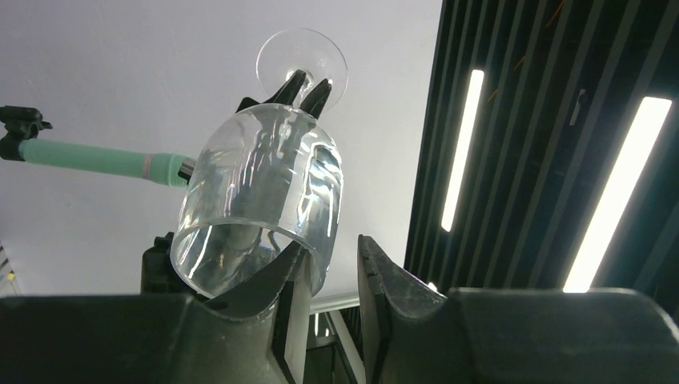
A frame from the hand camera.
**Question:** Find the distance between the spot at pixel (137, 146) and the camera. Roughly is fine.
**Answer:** About 68 cm

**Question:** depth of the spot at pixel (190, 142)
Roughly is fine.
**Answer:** About 71 cm

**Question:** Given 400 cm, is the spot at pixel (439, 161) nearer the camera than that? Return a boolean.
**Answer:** True

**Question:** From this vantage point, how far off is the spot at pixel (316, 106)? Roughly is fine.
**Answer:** About 20 cm

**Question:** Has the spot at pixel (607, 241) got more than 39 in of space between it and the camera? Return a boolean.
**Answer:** True

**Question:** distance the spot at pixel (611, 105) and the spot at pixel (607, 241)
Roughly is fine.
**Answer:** About 59 cm

